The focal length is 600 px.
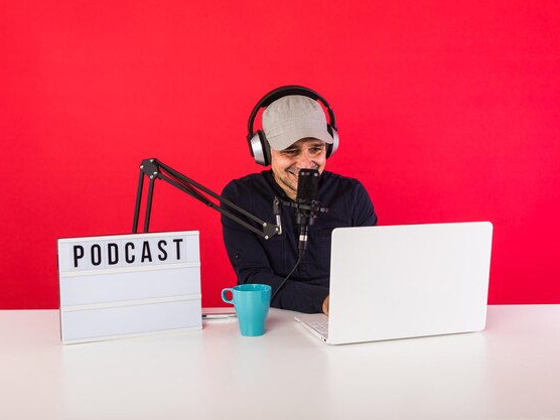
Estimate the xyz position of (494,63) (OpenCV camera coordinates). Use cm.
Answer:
(105, -71, 295)

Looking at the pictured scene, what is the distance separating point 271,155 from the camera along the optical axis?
201 cm

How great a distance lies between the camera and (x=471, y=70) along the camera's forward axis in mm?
2946

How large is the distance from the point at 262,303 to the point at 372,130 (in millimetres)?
1786

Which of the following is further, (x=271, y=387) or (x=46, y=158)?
(x=46, y=158)

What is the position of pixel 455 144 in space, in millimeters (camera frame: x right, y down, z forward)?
(867, -323, 2978)

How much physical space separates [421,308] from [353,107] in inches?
70.3

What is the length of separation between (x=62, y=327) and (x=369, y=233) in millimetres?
676

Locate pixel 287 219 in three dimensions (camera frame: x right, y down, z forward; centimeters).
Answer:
(3, 3, 202)

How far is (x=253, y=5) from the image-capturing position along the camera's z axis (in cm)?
286

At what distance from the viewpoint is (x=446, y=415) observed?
91 cm

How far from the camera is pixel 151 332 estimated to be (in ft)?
4.39

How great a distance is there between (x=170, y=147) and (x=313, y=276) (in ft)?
3.96

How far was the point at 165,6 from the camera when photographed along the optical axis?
112 inches

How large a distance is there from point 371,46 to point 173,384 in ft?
7.40

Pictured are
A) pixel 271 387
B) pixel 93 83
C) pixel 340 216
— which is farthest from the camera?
pixel 93 83

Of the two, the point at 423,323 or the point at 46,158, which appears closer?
the point at 423,323

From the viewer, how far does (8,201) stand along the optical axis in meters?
2.89

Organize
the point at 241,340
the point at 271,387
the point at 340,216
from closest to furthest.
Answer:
the point at 271,387
the point at 241,340
the point at 340,216

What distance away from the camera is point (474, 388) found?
3.33 ft

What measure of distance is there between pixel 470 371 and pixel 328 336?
0.94ft

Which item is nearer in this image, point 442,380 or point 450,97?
point 442,380

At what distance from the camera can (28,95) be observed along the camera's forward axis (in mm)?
2838
